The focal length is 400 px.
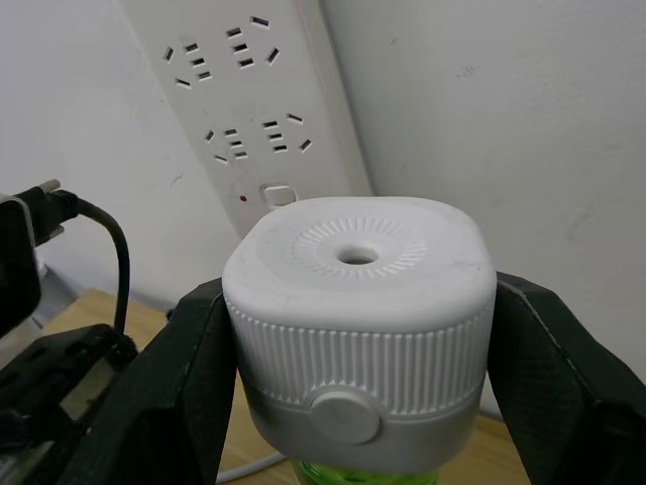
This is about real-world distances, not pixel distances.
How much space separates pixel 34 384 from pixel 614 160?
8.57 inches

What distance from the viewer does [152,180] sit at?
1.142ft

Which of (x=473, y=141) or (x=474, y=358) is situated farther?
(x=473, y=141)

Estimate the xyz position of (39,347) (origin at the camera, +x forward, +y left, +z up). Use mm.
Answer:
(123, 90, -34)

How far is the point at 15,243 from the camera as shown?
0.110 meters

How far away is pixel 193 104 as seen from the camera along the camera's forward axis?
0.177 meters

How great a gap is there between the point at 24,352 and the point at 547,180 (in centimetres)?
21.3

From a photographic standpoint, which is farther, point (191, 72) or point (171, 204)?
point (171, 204)

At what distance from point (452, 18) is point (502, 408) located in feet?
0.479

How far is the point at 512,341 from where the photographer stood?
7.8 cm

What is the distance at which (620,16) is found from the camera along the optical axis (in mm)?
132

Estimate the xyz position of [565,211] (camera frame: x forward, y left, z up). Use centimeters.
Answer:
(18.2, -11.3, 1.3)

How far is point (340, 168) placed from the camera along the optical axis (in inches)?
7.28

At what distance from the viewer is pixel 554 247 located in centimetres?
19.6

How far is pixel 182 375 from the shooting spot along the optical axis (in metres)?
0.062

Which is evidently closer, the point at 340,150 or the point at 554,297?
the point at 554,297

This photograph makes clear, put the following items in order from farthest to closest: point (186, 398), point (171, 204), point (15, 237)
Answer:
point (171, 204)
point (15, 237)
point (186, 398)

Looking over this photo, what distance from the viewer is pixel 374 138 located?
0.190 meters

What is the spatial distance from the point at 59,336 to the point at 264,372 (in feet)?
0.293

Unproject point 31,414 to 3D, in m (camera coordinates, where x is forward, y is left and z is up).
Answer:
(0.097, 0.073, -0.044)

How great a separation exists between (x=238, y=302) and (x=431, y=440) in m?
0.046

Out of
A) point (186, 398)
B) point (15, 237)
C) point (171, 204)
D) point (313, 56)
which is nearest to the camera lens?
point (186, 398)

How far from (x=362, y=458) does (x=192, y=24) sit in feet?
0.524
